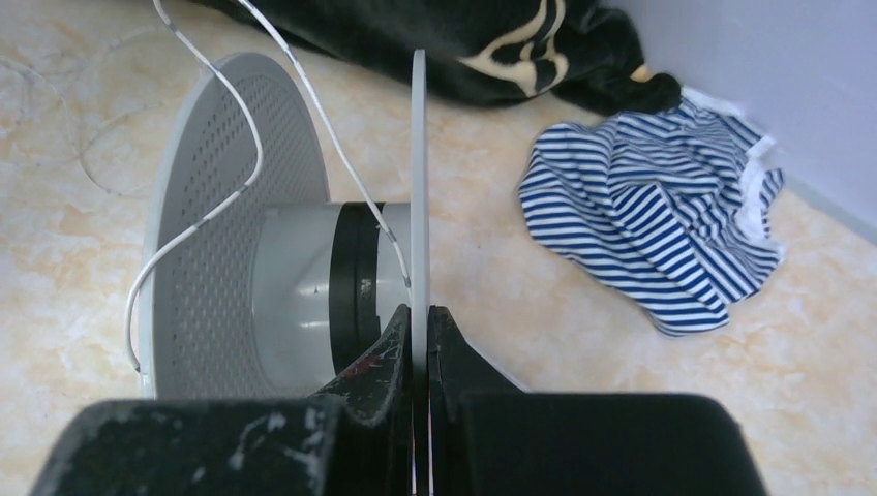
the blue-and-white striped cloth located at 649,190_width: 8.7 in.
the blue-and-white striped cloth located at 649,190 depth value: 15.3 in.
